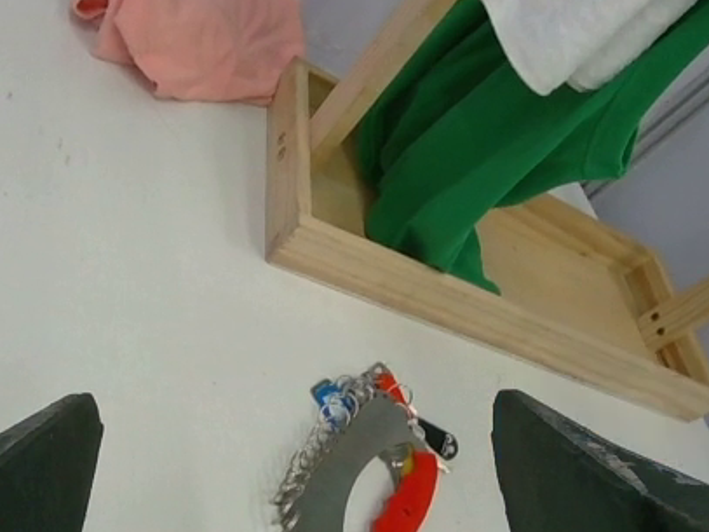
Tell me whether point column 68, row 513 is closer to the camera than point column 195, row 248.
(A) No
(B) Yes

(B) Yes

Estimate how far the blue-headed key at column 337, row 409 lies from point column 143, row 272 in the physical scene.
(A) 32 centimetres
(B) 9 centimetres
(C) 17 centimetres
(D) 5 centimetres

(C) 17 centimetres

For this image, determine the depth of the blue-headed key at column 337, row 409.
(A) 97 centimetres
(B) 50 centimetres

(B) 50 centimetres

